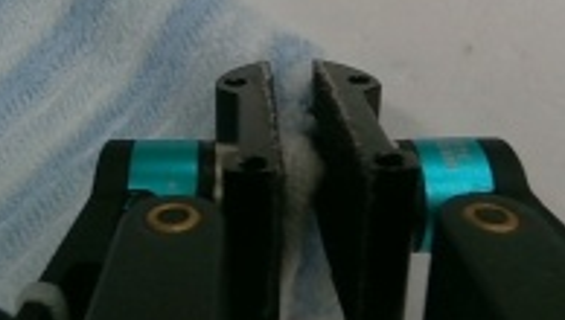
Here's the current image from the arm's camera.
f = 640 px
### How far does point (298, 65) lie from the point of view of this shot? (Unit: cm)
10.1 centimeters

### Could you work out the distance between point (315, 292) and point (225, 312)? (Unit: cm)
3.1 centimeters

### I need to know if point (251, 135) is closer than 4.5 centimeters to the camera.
no

